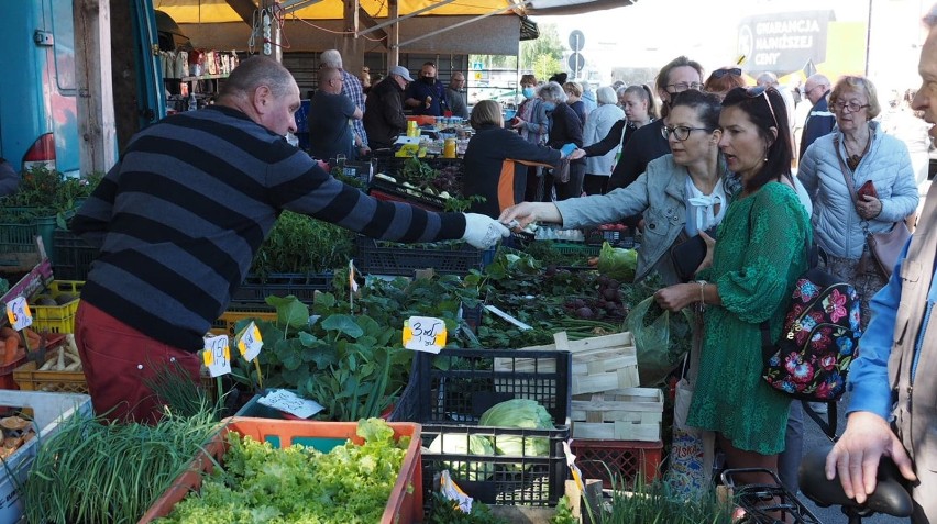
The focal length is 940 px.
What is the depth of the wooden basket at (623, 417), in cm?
327.9
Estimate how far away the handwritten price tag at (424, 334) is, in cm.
285.7
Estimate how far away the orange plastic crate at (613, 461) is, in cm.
329.7
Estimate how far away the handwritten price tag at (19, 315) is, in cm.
348.6
